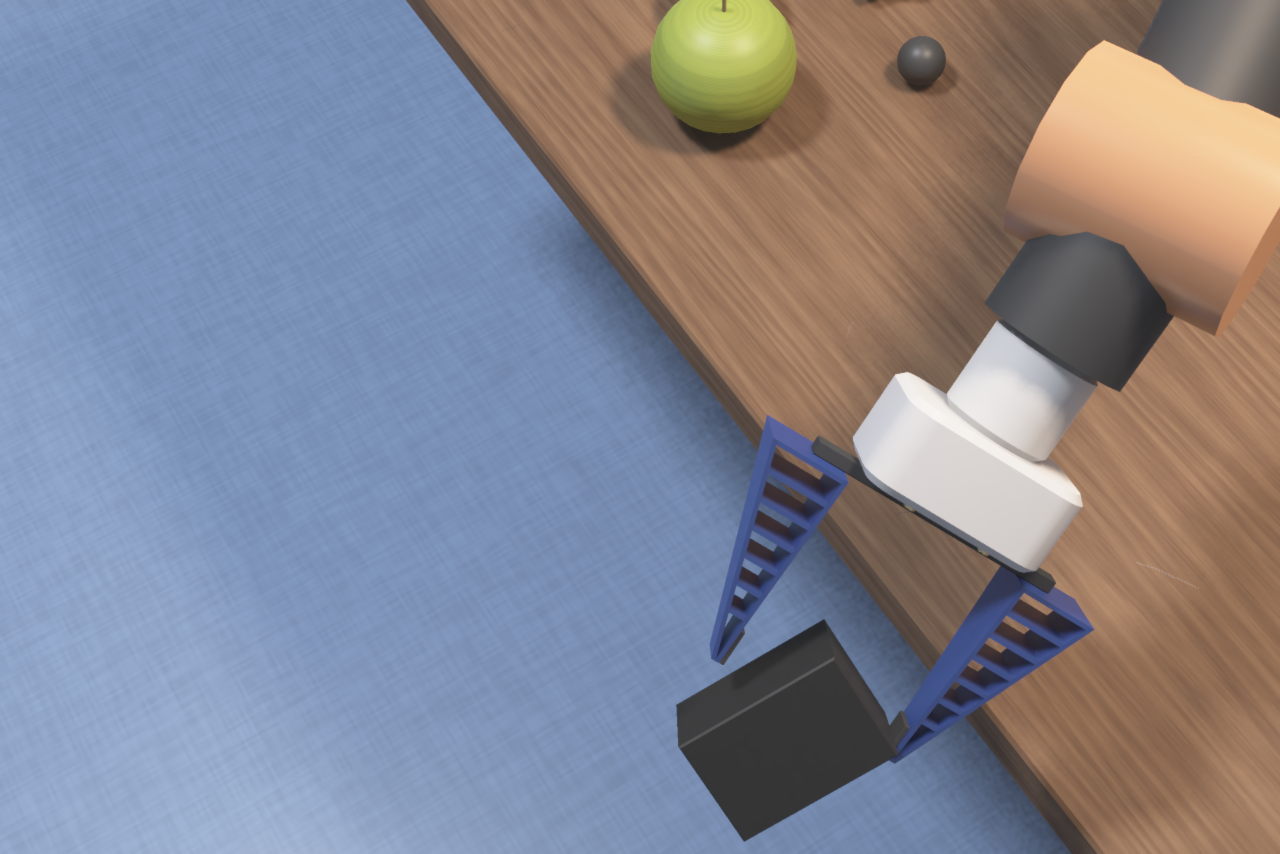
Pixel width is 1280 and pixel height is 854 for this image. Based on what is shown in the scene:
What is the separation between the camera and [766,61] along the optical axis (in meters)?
0.929

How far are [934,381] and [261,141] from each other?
1.144 meters

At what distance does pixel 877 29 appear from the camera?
102.1 cm

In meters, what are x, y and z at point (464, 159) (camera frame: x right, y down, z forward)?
(-0.184, -0.281, 1.830)

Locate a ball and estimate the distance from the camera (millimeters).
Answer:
(921, 60), 975 millimeters

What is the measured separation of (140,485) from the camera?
1631 millimetres

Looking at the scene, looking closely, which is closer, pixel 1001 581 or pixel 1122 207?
pixel 1122 207

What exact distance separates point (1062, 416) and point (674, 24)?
0.382m

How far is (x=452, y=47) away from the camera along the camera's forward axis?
1043 millimetres

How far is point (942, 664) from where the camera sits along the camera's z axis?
2.311 feet

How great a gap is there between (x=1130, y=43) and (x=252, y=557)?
0.925m

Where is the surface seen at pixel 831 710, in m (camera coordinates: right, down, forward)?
(0.075, 0.111, 0.683)

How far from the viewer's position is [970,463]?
646 millimetres

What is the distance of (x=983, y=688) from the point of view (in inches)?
27.37

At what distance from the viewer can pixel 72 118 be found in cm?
187.8

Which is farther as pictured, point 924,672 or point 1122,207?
point 924,672

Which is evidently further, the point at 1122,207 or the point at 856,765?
the point at 856,765

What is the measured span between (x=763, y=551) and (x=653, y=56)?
1.196ft
